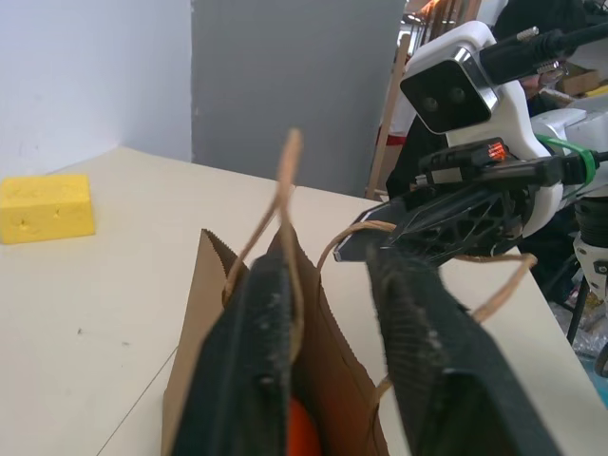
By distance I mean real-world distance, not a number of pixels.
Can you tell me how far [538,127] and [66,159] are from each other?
0.684m

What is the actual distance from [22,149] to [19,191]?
0.157 metres

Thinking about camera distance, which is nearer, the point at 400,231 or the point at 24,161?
the point at 400,231

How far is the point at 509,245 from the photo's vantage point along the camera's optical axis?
0.192 meters

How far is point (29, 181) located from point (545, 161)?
0.540 m

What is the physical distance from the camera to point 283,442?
0.220 ft

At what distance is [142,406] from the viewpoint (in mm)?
279

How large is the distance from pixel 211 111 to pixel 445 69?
835 mm

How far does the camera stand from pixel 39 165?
0.583 meters

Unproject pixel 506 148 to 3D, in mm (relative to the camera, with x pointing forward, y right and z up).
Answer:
(185, 101, 41)

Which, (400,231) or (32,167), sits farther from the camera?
(32,167)

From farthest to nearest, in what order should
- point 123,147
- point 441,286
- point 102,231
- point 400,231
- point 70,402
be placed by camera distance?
point 123,147
point 102,231
point 70,402
point 400,231
point 441,286

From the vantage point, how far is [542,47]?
158 mm

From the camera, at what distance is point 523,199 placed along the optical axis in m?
0.183

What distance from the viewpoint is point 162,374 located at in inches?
12.04

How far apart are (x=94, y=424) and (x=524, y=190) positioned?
31.2 cm

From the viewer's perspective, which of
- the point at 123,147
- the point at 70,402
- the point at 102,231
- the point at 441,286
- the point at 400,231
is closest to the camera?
the point at 441,286

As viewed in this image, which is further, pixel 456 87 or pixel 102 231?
pixel 102 231

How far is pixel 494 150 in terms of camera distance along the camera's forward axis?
18.2 cm

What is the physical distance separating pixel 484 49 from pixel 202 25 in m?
0.821

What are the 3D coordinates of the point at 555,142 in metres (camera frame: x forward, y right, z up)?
(0.199, 0.135, 0.047)

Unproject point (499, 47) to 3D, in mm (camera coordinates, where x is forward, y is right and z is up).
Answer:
(168, 89, 83)

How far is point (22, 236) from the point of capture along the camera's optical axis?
425 millimetres
